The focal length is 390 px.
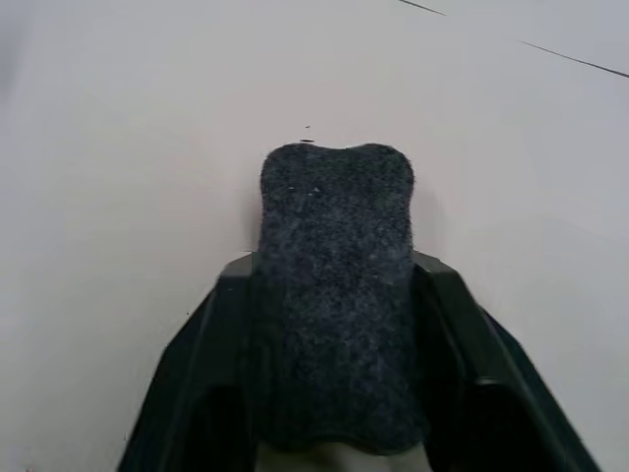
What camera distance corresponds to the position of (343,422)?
67 millimetres

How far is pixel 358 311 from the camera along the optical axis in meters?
0.074

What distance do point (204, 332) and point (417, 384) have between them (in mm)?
39

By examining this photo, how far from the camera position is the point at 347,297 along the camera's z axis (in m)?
0.075

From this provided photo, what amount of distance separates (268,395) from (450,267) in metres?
0.043

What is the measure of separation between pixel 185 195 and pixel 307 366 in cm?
6.7

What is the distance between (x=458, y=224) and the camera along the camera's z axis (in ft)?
0.379

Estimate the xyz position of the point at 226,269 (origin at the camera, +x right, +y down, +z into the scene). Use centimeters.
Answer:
(-1.7, 0.7, 7.9)

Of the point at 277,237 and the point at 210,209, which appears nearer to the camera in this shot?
the point at 277,237

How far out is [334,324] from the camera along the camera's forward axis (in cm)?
7.3

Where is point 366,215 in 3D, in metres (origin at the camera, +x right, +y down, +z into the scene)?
(0.012, -0.004, 0.083)

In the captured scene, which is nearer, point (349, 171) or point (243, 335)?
point (243, 335)

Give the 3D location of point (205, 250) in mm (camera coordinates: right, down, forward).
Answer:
(-29, 4, 108)

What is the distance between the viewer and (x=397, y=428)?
0.220ft

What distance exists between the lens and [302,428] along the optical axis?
0.220 ft

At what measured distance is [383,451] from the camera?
67 mm

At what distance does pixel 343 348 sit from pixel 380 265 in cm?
1.8

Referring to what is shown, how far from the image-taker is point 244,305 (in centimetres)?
6.7

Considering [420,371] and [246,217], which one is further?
[246,217]
